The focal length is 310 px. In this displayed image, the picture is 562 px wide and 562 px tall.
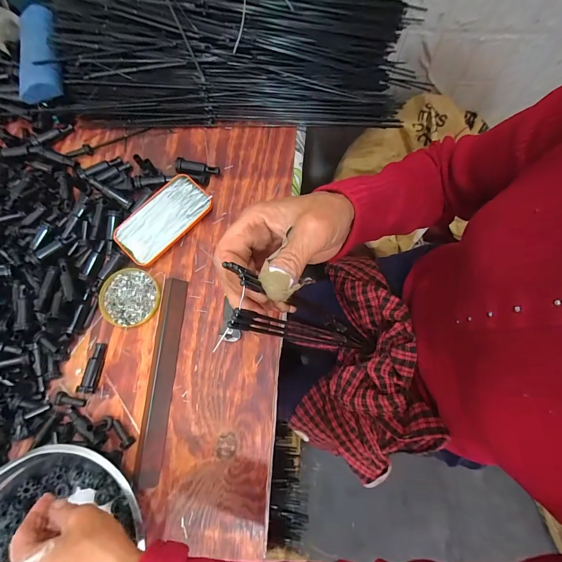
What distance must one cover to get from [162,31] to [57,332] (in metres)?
0.492

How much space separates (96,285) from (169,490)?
29.6cm

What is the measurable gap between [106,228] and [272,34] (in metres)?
0.410

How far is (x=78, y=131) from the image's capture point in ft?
1.757

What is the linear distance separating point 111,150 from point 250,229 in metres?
0.440

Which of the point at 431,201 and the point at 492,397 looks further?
the point at 431,201

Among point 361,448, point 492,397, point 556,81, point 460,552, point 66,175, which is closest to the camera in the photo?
point 492,397

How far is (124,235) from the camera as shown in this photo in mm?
468

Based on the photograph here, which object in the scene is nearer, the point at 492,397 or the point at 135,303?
the point at 492,397

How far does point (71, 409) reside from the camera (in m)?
0.418

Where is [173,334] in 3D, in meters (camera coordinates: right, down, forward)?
(-0.152, 0.076, 0.443)

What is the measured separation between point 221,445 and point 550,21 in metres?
0.901

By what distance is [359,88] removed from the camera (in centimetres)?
52.8

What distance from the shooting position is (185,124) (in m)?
0.524

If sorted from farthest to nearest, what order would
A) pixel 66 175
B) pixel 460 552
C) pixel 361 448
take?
1. pixel 460 552
2. pixel 361 448
3. pixel 66 175

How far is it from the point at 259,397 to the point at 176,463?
13.5 cm

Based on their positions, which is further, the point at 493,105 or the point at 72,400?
the point at 493,105

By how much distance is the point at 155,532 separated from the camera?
0.389 metres

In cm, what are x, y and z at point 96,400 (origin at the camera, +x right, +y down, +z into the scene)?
(-25.4, 16.4, 43.0)

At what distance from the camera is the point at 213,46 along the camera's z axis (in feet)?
1.667

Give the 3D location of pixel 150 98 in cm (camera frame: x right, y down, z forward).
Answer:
(-21.6, -30.1, 51.6)

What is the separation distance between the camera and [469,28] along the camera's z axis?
0.590 m

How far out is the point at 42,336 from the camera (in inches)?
16.69
